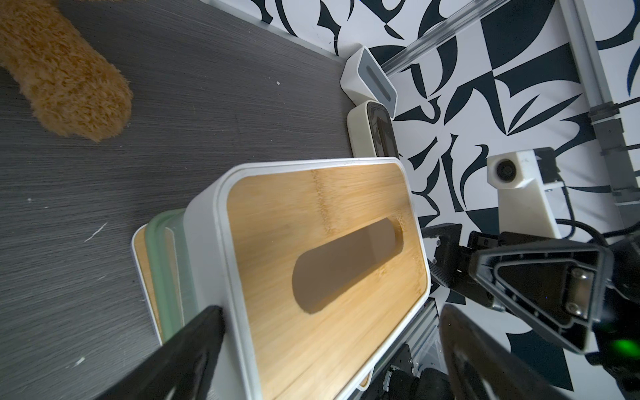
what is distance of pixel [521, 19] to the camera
That's 0.538 meters.

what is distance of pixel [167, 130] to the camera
That's 0.305 meters.

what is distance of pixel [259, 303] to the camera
That's 0.097 meters.

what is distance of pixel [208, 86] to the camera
That's 0.357 meters.

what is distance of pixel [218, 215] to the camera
That's 0.092 meters.

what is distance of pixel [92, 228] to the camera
That's 0.241 meters.

